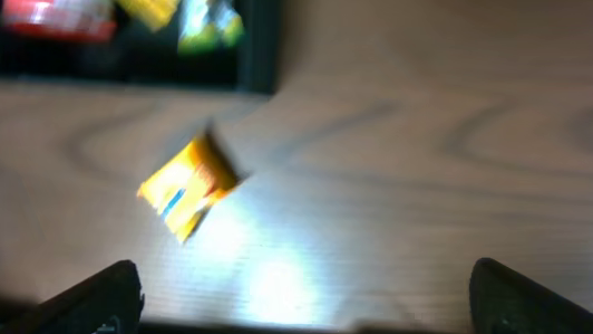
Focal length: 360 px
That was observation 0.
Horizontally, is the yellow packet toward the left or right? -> Left.
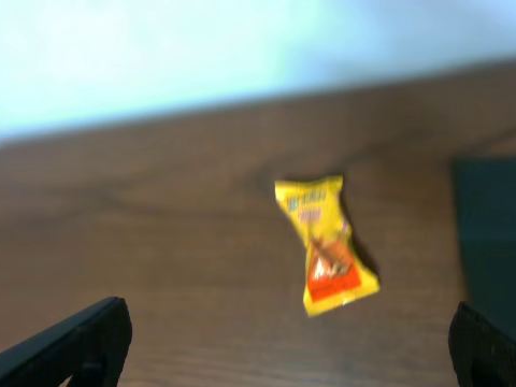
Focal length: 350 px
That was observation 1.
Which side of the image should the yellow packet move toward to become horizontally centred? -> Left.
